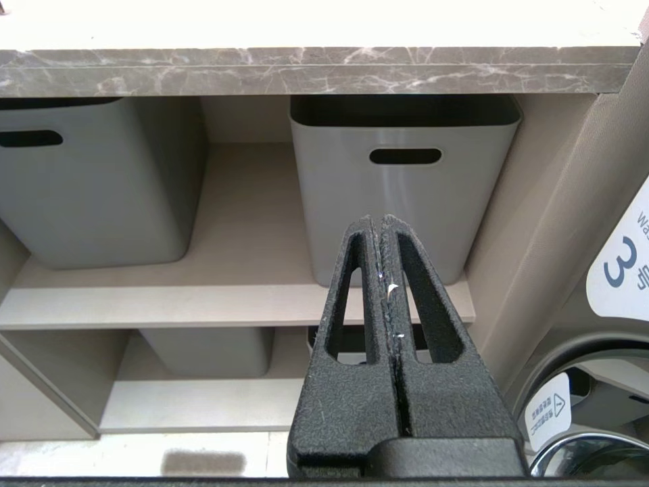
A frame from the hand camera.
1. Does the camera see point column 620, row 242 at a greater distance than point column 7, row 377?
no
2. Depth estimate for point column 618, row 205, please. Round it. Answer in a sentence.
It's roughly 32cm from the lens.
3. Report the depth value at point column 570, row 336. Round it. Tell me briefly.
39cm or so.
4. From where this photo was taken, how far away is point column 379, row 199? Round it. Tell me briefly.
Estimated at 54cm.
5. how far away is point column 352, row 75 from the camera in this shot
Round it. Tell me briefly.
Approximately 32cm.
